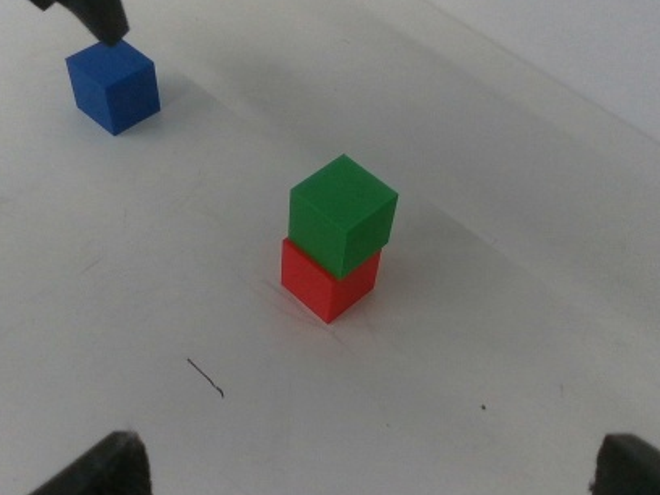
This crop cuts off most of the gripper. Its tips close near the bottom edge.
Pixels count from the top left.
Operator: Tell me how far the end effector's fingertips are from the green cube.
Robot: Approximately 34.8cm.
